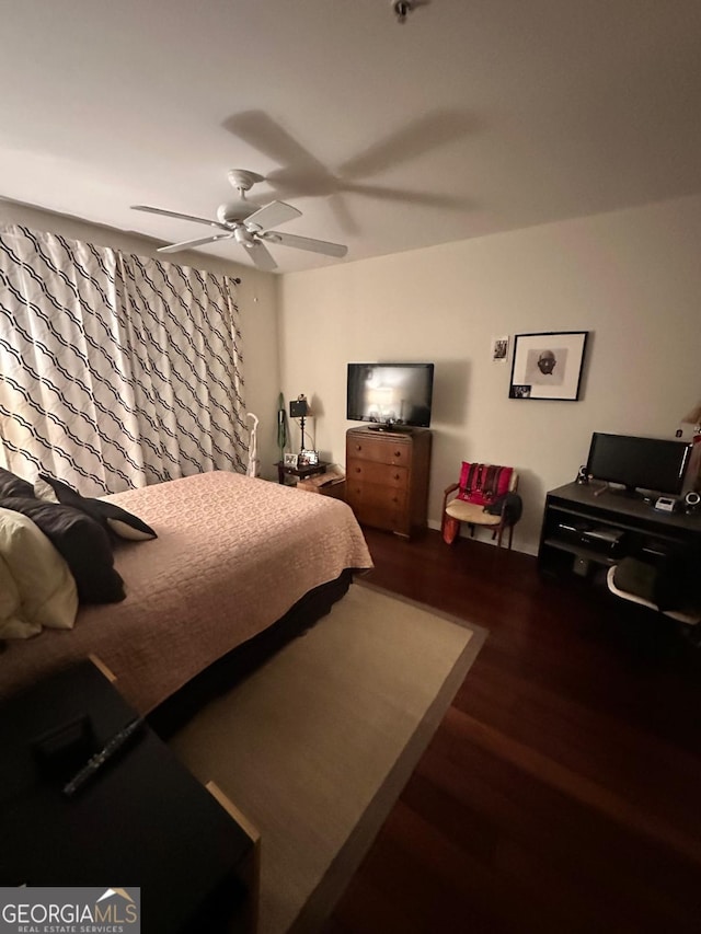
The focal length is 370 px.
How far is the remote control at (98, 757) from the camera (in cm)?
91.2
